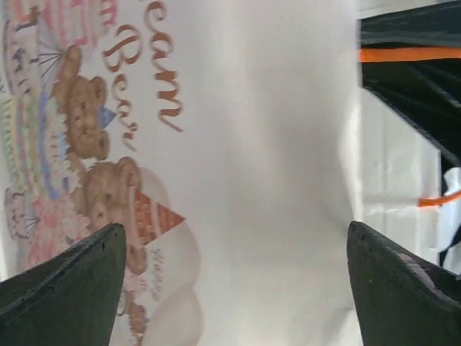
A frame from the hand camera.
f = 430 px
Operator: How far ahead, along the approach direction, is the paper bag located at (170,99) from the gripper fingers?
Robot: 6.0 cm
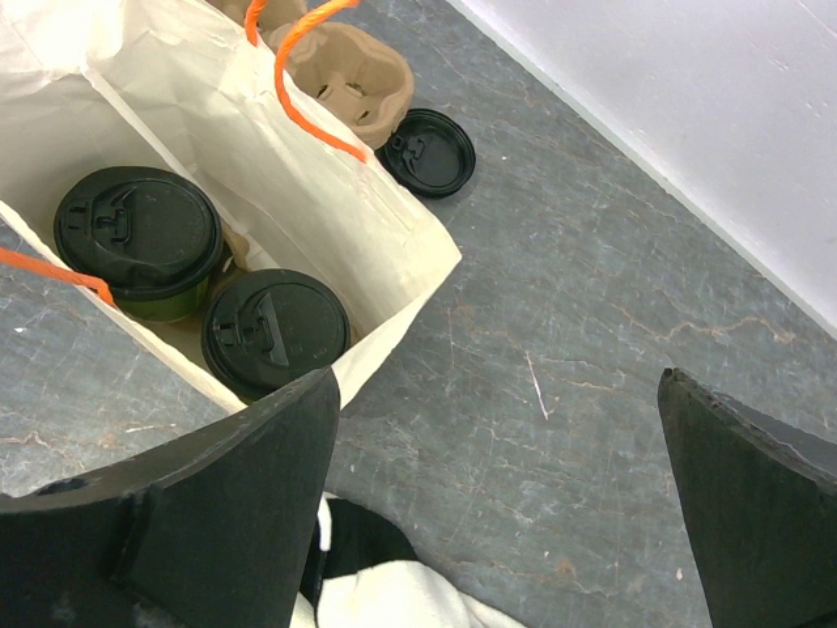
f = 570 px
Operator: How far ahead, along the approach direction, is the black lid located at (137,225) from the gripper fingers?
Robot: 17.7 cm
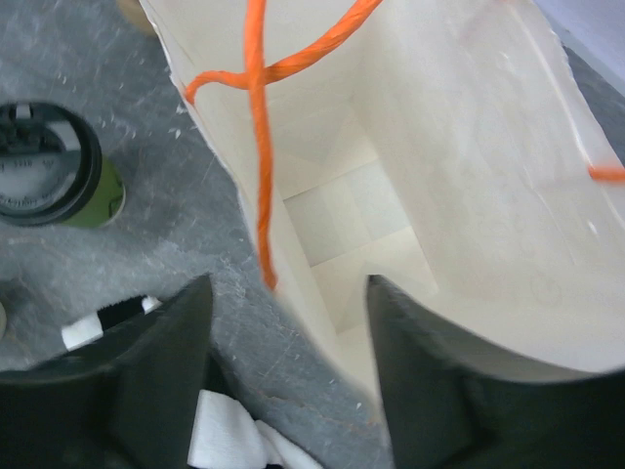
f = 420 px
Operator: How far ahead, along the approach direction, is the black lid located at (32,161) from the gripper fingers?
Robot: 13.8 cm
